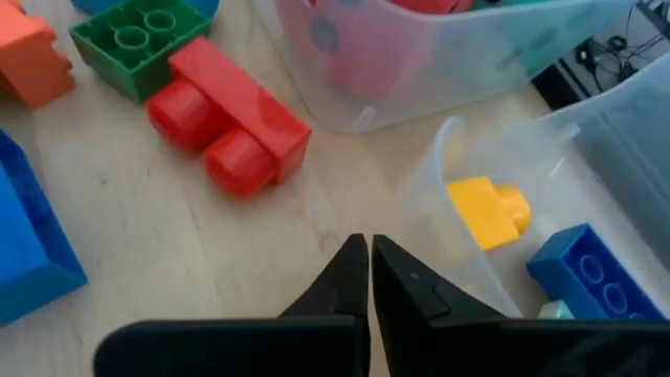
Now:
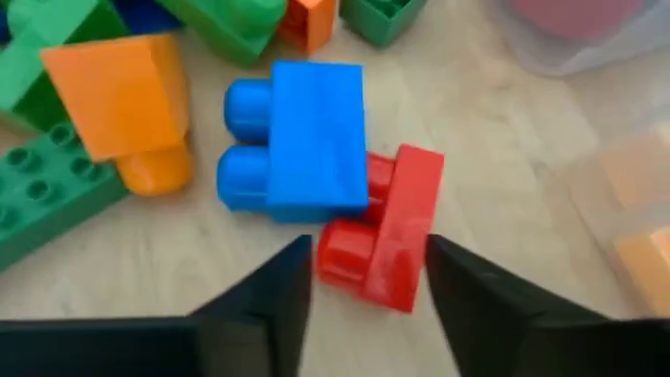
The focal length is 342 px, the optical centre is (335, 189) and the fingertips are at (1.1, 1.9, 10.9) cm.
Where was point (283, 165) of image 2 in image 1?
out of view
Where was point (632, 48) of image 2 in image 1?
[423, 108]
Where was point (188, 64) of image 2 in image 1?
out of view
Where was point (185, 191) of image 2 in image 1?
out of view
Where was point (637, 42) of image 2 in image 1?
[422, 102]
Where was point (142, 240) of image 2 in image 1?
out of view
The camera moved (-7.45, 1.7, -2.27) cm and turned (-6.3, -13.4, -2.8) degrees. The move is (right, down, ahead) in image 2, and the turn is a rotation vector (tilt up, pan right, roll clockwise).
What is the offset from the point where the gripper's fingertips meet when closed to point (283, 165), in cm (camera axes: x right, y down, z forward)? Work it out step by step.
In image 1: out of view, so can't triangulate
Depth ≈ 12.3 cm
Right of the camera = (x - centre x) · depth / focal length = (283 - 335) · 12.3 / 342 = -1.9 cm
Down from the camera = (y - centre y) · depth / focal length = (165 - 189) · 12.3 / 342 = -0.9 cm
From the fingertips = (right, down, depth) - fingertips = (-1.9, -0.9, 12.3) - (1.1, 1.9, 10.9) = (-3.0, -2.8, 1.4) cm
Between the fingers? no
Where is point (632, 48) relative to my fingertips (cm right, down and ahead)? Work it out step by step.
In image 1: (423, 108)
Lens distortion: small
Corrected for the turn = (423, 108) rotated by (6.3, 13.4, 2.8) degrees = (526, 64)
Parallax in x = 526 - 632 = -106 px
Pixels from centre = 526 - 335 = 191 px
Depth = (focal length · move right - pixels from centre · move ahead) / parallax = (342 · (-7.45) - 191 · (-2.27)) / (-106) = (-2547.9 - (-433.57)) / (-106) = -2114.33 / (-106) = 19.9 cm
Right of the camera ≈ 17.5 cm
Down from the camera ≈ -8.3 cm
From the fingertips = (right, down, depth) - fingertips = (17.5, -8.3, 19.9) - (1.1, 1.9, 10.9) = (16.4, -10.2, 9.0) cm
Between the fingers? no
